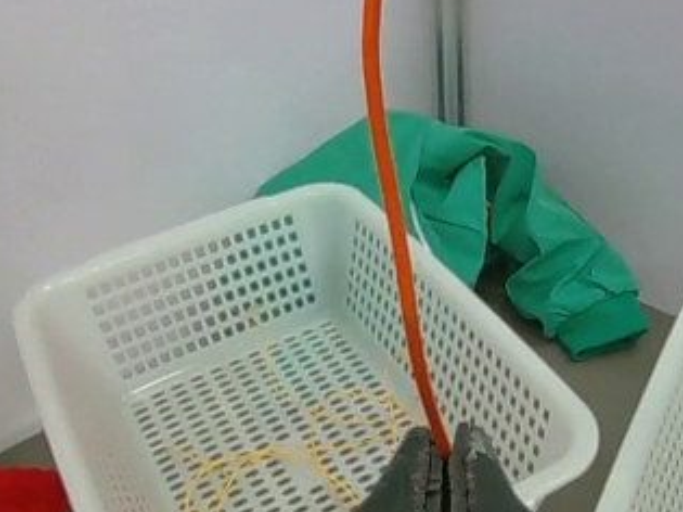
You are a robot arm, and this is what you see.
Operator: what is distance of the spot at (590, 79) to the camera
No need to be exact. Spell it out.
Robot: Seventy-eight centimetres.
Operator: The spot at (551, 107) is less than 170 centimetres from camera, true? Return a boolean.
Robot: True
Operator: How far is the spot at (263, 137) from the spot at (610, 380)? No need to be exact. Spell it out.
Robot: Thirty-eight centimetres.
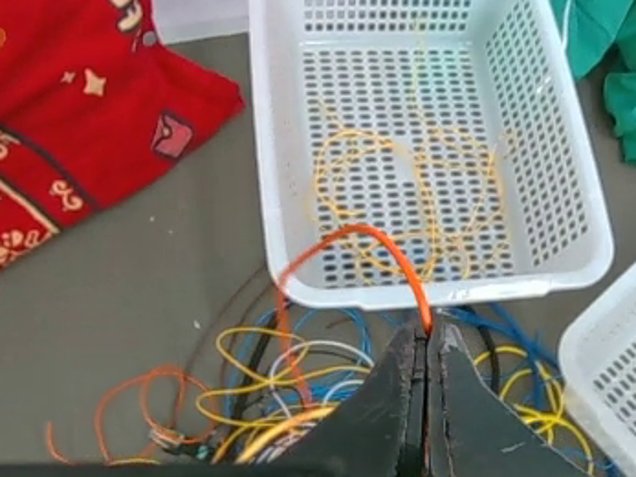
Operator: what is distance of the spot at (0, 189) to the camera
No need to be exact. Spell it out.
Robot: Fifty-six centimetres.
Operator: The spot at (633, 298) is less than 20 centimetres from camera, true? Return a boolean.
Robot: False
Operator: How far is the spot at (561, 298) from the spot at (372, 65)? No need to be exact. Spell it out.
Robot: Thirty centimetres.
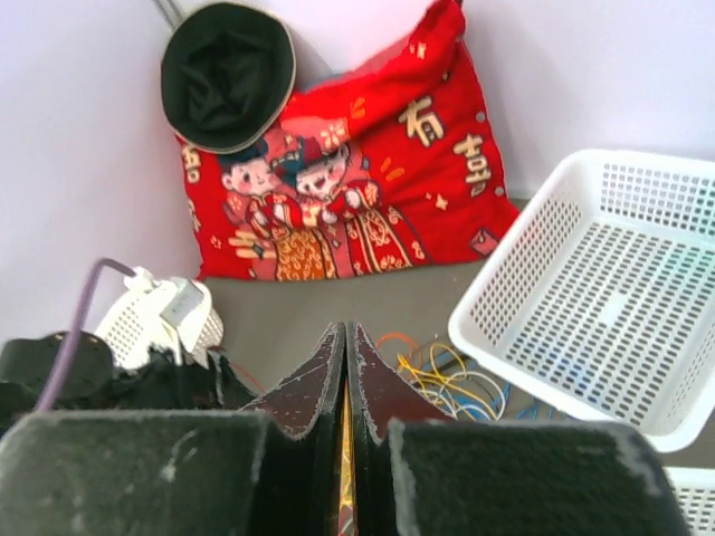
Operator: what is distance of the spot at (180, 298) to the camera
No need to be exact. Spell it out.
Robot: Thirty-eight centimetres.
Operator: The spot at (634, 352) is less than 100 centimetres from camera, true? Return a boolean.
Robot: True
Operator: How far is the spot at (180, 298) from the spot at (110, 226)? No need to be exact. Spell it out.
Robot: Fifty-four centimetres.
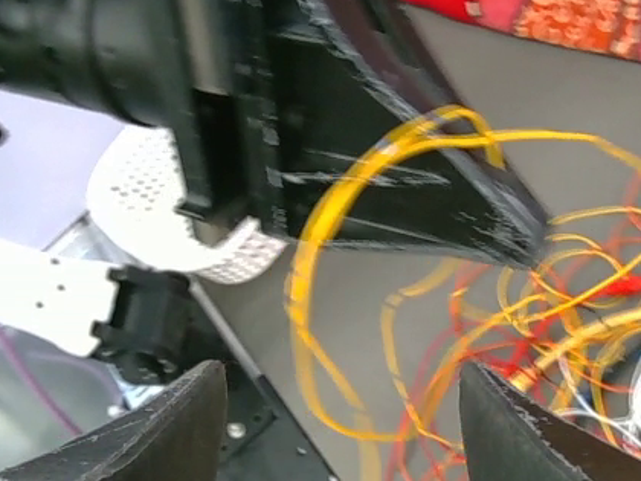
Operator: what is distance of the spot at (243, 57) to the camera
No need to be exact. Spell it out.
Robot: Sixteen centimetres.
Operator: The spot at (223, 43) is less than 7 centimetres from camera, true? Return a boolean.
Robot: False
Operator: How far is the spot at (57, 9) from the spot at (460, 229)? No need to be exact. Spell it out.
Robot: Thirteen centimetres.
